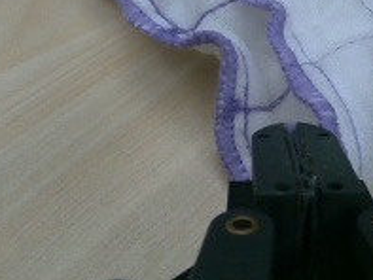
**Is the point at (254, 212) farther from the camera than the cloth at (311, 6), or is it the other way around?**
It would be the cloth at (311, 6).

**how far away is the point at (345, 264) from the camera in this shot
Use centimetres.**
Somewhere near 7.5 cm.

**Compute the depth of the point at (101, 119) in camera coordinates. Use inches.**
The depth is 5.8 in.

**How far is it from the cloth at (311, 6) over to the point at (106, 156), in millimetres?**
About 97 mm, straight-line.

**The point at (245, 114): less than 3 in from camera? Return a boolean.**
false

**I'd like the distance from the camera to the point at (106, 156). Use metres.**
Depth: 0.140 m.

